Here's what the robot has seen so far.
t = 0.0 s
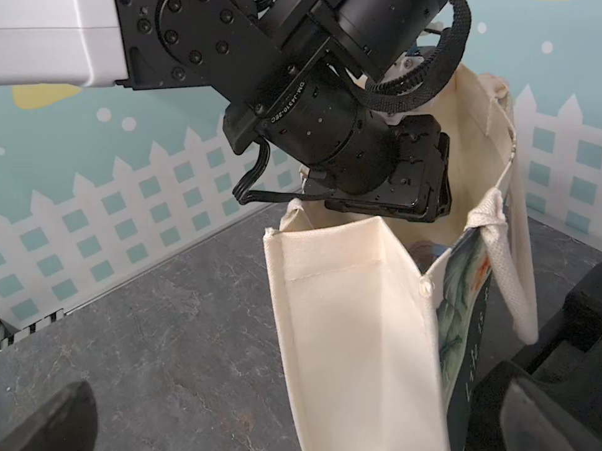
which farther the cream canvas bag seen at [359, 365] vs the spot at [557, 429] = the cream canvas bag seen at [359, 365]
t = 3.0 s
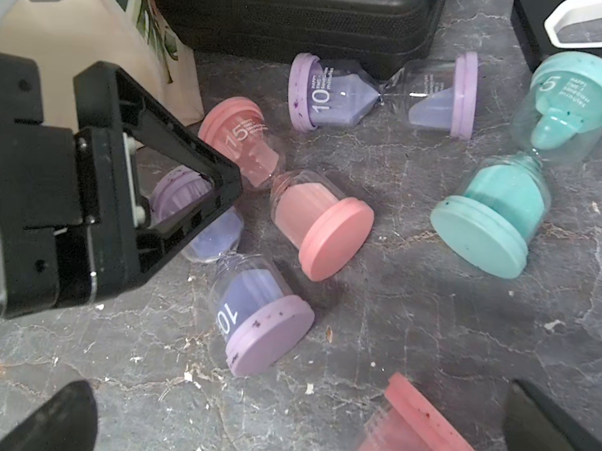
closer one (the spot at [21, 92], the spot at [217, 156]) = the spot at [21, 92]
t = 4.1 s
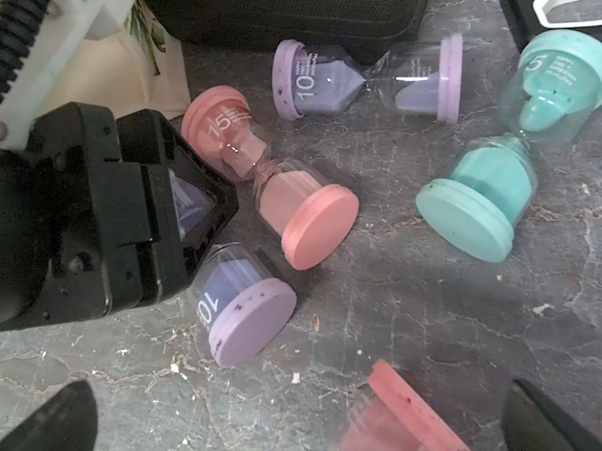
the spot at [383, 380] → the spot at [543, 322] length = 8.1 cm
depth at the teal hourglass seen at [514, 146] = 18.2 cm
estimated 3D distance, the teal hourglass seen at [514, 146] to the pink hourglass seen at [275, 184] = 11.3 cm
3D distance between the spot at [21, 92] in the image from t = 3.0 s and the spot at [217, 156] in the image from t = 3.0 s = 8.4 cm
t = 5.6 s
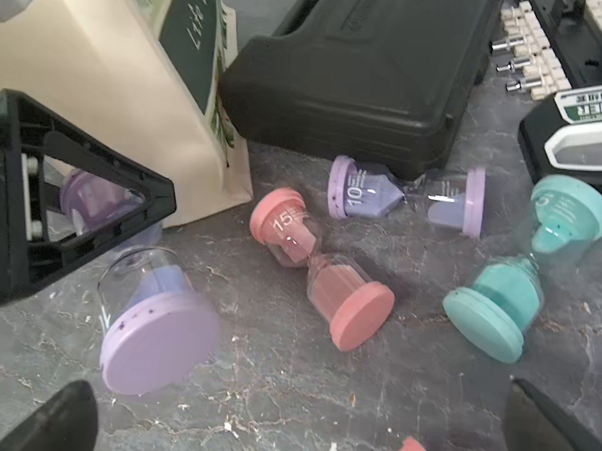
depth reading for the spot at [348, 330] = 24.0 cm
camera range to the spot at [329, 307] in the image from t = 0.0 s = 23.9 cm
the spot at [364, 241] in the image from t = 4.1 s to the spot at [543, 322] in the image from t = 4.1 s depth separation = 3.3 cm
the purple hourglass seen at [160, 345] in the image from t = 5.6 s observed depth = 15.6 cm
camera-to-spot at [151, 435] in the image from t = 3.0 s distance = 22.0 cm
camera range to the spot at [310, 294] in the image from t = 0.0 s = 23.4 cm
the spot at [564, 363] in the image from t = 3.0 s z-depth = 18.7 cm
